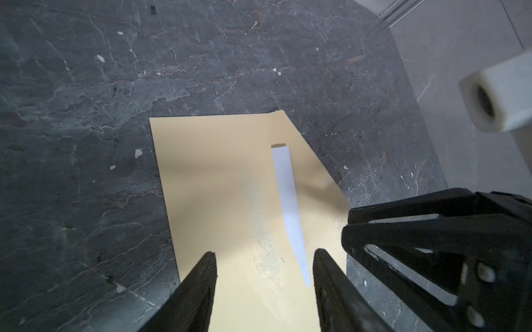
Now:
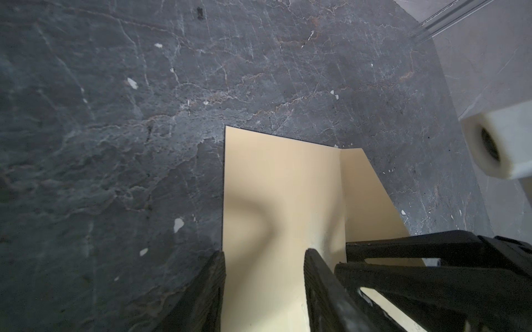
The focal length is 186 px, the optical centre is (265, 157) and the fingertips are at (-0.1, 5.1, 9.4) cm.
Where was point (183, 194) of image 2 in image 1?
[141, 134]
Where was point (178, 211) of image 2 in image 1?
[138, 144]
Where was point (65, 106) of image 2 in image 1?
[53, 72]
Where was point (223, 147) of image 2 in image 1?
[173, 105]
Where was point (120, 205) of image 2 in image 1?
[94, 136]
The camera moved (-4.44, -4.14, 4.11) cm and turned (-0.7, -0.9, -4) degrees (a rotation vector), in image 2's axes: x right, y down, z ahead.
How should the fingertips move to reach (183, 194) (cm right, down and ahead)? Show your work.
In image 1: (141, 134)
Lens distortion: small
Without the rotation = (141, 134) rotated by (0.7, 0.9, 4) degrees = (147, 124)
Shift in y = 124 - 194 = -70 px
Pixels from centre = 124 - 157 = -33 px
Depth = (focal length * move down - pixels from centre * move ahead) / shift = (186 * (-4.14) - (-33) * 4.11) / (-70) = (-770.04 - (-135.63)) / (-70) = -634.41 / (-70) = 9.1 cm
Right of the camera = (x - centre x) * depth / focal length = (183 - 265) * 9.1 / 186 = -4.0 cm
Down from the camera = (y - centre y) * depth / focal length = (194 - 157) * 9.1 / 186 = 1.8 cm
Offset = (right, down, depth) - fingertips = (-4.0, 1.8, 9.1) - (-0.1, 5.1, 9.4) = (-3.9, -3.3, -0.3) cm
Would the fingertips close on that exact spot? no
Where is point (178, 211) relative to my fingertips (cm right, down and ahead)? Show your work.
In image 1: (138, 144)
Lens distortion: small
Without the rotation = (138, 144) rotated by (0.7, 0.9, 4) degrees = (143, 133)
Shift in y = 133 - 211 = -78 px
Pixels from centre = 133 - 157 = -24 px
Depth = (focal length * move down - pixels from centre * move ahead) / shift = (186 * (-4.14) - (-24) * 4.11) / (-78) = (-770.04 - (-98.64)) / (-78) = -671.4 / (-78) = 8.6 cm
Right of the camera = (x - centre x) * depth / focal length = (178 - 265) * 8.6 / 186 = -4.0 cm
Down from the camera = (y - centre y) * depth / focal length = (211 - 157) * 8.6 / 186 = 2.5 cm
Offset = (right, down, depth) - fingertips = (-4.0, 2.5, 8.6) - (-0.1, 5.1, 9.4) = (-3.9, -2.6, -0.8) cm
Would the fingertips close on that exact spot? no
